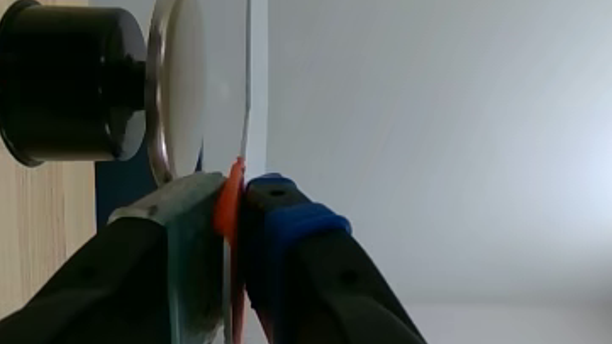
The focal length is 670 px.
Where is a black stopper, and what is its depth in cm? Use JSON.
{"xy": [66, 65], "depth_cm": 13.9}
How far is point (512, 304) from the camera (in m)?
2.73
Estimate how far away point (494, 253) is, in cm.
231.6
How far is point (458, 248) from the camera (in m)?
2.30
